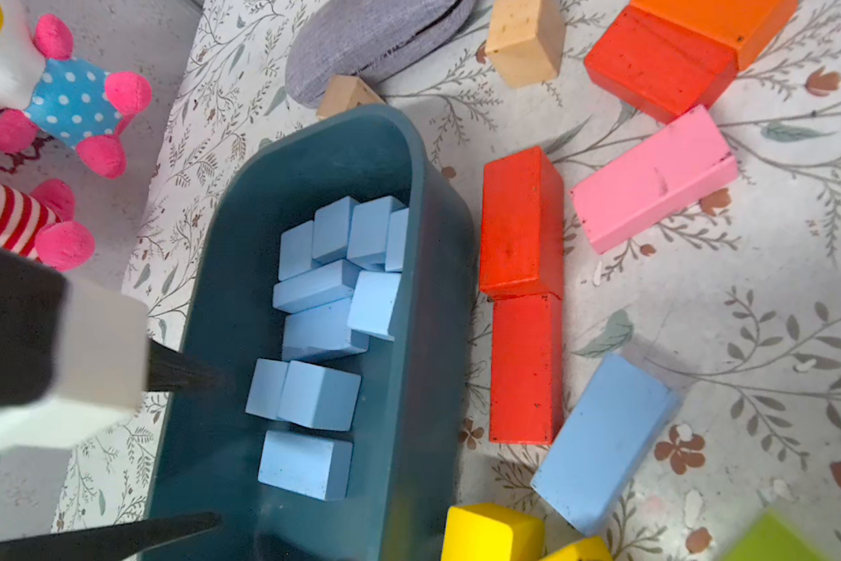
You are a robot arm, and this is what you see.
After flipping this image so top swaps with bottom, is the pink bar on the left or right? Right.
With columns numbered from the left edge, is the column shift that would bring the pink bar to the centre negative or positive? Negative.
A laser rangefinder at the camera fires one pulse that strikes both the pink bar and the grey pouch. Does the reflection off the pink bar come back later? No.
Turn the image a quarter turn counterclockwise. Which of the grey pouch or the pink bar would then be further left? The grey pouch.
